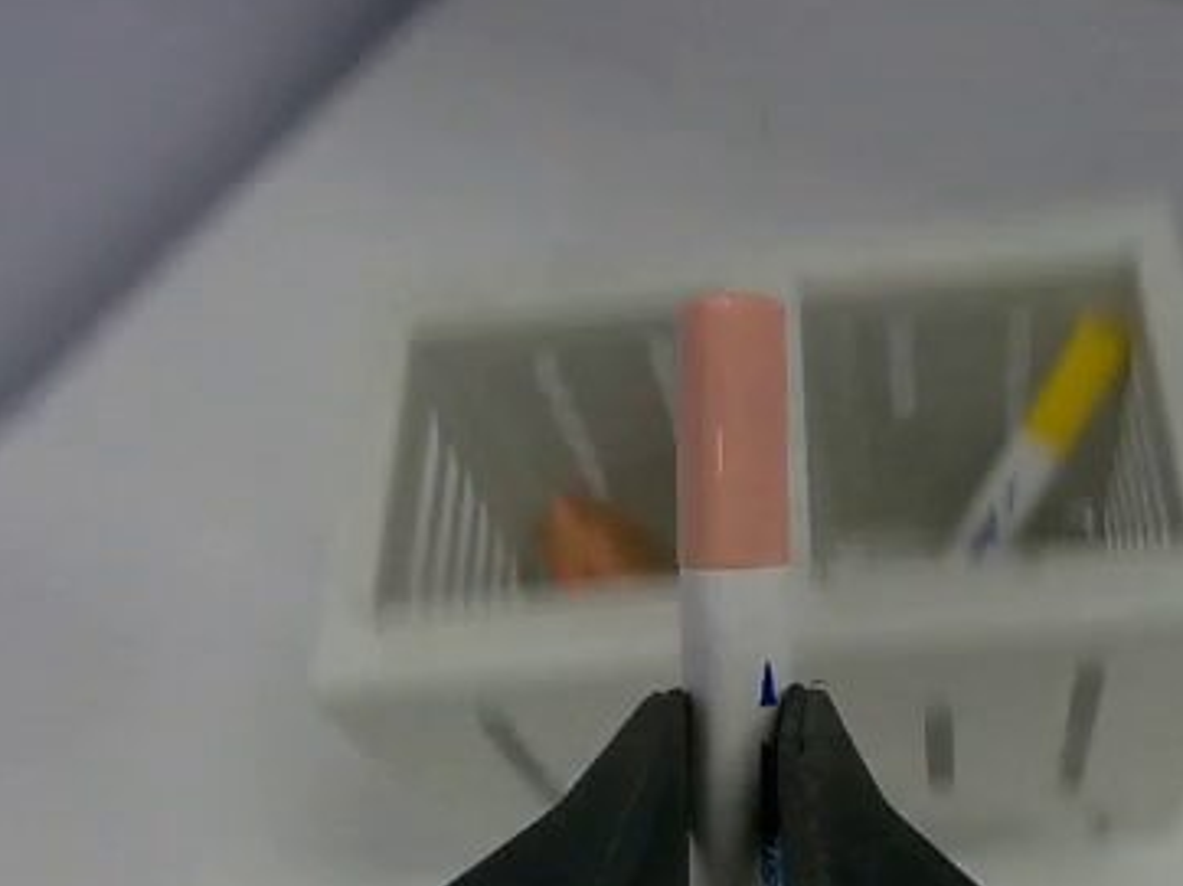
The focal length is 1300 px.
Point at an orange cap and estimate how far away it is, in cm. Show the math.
Pixel: (730, 410)
Edges: (733, 295), (733, 567)
Apparent span = 567 − 295 = 272 px
Physical span ≈ 3.1 cm
Depth = focal length × physical span / apparent span = 1300 × 3.1 / 272 = 14.8 cm
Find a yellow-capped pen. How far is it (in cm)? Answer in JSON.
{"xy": [1086, 371], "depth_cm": 30.0}
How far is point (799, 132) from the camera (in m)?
0.535
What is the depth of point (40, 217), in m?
0.477
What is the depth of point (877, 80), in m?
0.547
